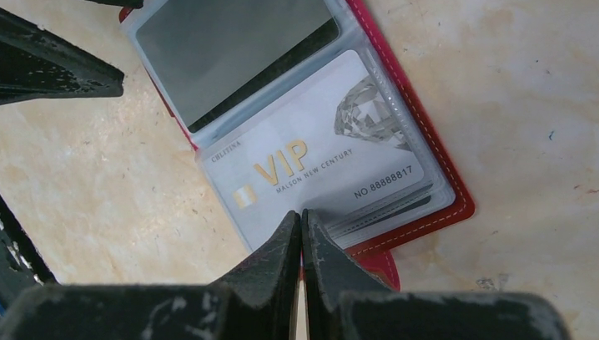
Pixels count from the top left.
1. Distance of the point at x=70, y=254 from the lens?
Approximately 25.3 cm.
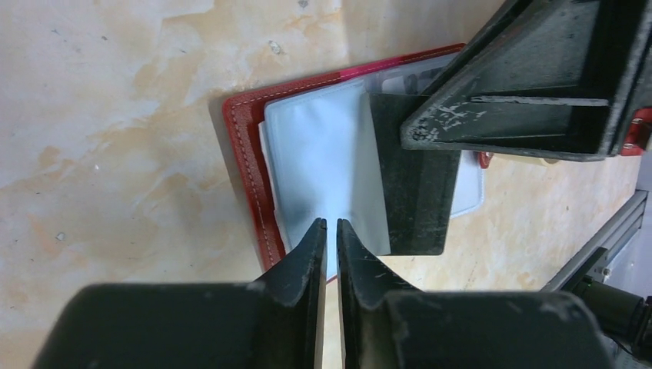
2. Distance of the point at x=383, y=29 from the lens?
Approximately 16.8 cm.
